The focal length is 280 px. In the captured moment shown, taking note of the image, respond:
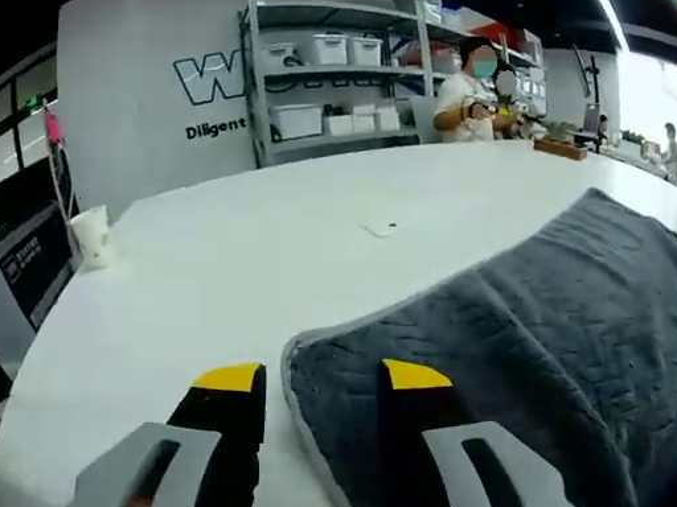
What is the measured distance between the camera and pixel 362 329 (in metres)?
0.18

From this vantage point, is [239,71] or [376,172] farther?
[239,71]

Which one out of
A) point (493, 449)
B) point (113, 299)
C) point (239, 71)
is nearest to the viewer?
point (493, 449)

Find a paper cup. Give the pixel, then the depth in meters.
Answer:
[90, 238], 0.286 meters

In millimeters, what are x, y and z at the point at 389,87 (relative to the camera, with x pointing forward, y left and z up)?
(2614, -581, 1776)

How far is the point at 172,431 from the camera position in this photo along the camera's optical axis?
0.06 m

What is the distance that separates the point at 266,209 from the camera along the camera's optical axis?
467mm

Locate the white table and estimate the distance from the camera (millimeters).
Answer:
(233,255), 327 millimeters

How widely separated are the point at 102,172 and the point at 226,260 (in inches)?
92.26

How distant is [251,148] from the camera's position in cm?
230.2

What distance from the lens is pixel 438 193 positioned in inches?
18.81

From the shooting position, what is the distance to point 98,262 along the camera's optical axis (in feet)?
1.00

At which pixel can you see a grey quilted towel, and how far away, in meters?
[550, 321], 0.164 meters

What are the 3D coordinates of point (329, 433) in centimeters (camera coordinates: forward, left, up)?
(11.8, 0.3, -8.9)

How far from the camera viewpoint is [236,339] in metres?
0.20

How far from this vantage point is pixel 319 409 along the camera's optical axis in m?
0.13

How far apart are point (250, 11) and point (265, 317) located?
6.679 feet

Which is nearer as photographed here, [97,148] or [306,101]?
[97,148]

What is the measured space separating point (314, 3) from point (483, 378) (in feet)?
7.58

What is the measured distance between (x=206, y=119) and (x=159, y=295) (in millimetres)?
2301
